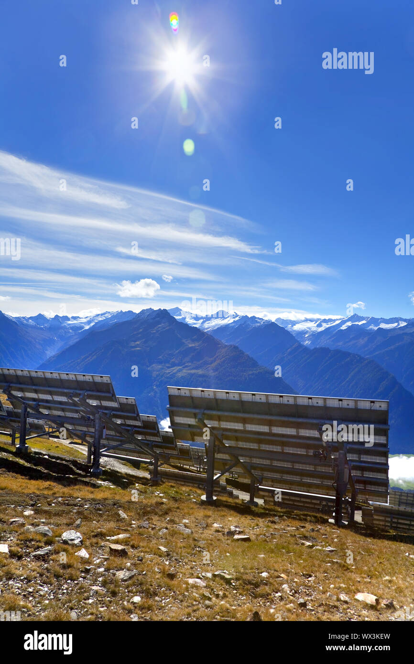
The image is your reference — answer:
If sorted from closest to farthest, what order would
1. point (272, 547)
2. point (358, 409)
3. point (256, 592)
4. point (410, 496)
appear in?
point (256, 592)
point (272, 547)
point (358, 409)
point (410, 496)

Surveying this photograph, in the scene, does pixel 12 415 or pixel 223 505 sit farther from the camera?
pixel 12 415

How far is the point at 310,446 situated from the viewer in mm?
31422

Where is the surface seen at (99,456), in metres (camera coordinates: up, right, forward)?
(-15.18, -13.09, 40.25)

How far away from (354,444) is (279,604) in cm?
1999

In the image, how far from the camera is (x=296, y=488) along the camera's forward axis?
39.4 metres

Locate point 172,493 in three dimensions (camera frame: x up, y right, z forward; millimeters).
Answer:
(-18207, -3911, 37406)

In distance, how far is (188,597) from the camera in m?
12.1

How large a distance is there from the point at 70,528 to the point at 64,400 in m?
28.5

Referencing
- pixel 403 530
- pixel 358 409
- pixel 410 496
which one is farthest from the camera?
pixel 410 496

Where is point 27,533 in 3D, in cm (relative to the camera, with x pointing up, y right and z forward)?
(-930, -824, 1526)

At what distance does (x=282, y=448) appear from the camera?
33281mm

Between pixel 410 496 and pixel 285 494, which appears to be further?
pixel 410 496

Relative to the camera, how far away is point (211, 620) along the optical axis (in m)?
10.9

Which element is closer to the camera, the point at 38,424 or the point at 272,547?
the point at 272,547

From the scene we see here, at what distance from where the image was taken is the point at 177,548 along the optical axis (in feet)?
57.1

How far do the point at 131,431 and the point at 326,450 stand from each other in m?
24.9

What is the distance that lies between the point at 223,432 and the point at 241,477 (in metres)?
17.4

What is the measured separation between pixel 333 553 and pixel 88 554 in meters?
14.5

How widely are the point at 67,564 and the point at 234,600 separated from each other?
6.68m

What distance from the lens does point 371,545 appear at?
23.8 metres

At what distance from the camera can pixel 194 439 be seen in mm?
36344
